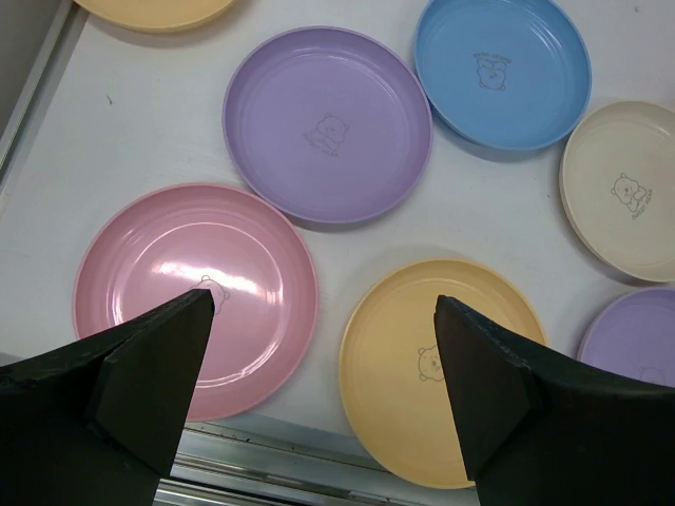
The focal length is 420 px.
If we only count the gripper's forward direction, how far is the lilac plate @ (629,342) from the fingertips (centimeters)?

12.0

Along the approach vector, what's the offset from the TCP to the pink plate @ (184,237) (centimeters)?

16.3

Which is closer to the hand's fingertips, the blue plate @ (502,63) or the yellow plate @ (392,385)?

yellow plate

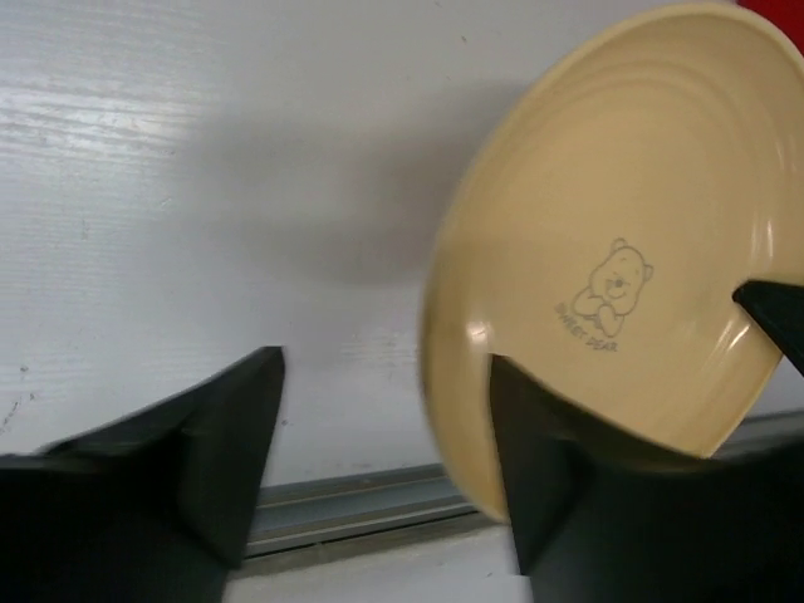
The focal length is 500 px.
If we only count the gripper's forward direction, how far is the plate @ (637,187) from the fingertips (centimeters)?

7.5

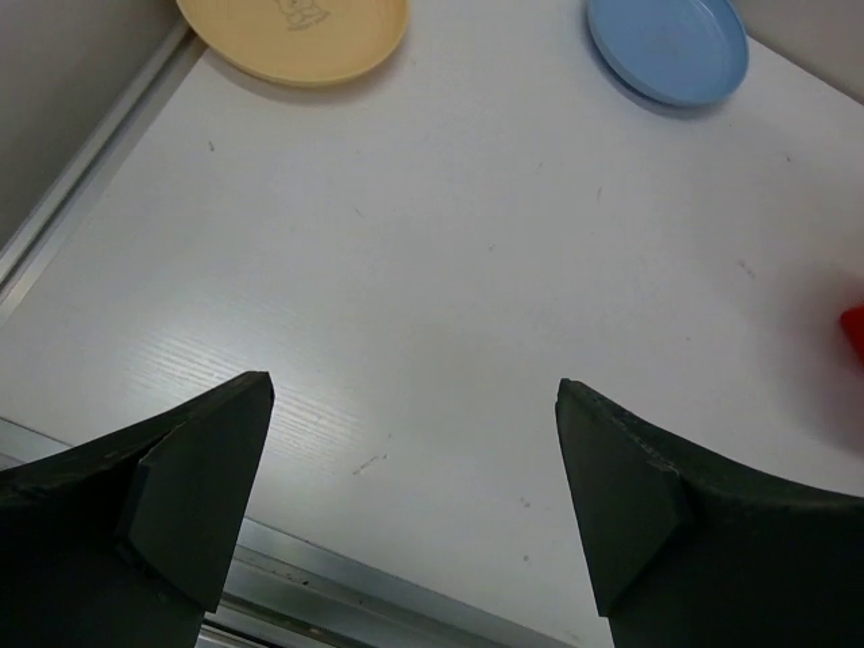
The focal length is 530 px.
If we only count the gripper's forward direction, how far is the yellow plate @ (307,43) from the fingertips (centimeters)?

40.2

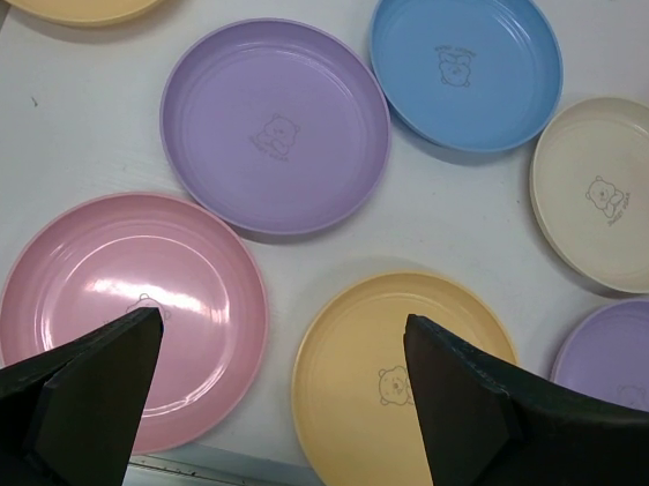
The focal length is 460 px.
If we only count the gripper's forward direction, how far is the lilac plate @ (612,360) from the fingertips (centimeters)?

12.6

